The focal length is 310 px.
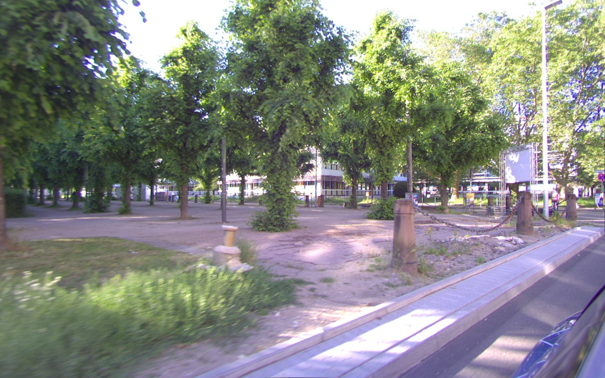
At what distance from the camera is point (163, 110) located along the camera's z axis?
14017 millimetres

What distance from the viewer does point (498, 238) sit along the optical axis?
7.83 metres

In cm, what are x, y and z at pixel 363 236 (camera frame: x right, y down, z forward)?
(180, 135, 864)

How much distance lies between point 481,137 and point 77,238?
18759 mm

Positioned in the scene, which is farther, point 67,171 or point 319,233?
point 67,171

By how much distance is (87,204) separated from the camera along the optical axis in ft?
75.2

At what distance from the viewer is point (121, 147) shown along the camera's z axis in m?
19.8

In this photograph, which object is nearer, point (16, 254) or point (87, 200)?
point (16, 254)

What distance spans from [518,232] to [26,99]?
12.3 meters

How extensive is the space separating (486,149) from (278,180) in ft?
42.8

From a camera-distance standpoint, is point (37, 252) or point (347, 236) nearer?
point (37, 252)

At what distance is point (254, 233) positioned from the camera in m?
9.82

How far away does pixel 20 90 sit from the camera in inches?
261

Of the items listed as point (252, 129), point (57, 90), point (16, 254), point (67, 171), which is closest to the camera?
point (16, 254)

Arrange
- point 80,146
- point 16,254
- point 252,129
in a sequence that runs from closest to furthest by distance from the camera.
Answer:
point 16,254
point 252,129
point 80,146

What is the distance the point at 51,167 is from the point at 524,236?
34.2 metres

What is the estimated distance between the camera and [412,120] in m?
15.3

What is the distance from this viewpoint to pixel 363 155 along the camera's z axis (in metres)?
23.4

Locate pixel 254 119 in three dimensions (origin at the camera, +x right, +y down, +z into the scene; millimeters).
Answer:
(-1626, -2331, 11548)

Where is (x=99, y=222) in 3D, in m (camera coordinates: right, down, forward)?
(-8.89, 1.59, 13.96)

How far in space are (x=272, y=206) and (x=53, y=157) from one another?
83.0 feet

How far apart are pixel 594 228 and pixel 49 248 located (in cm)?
1615

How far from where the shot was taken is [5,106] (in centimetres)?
621
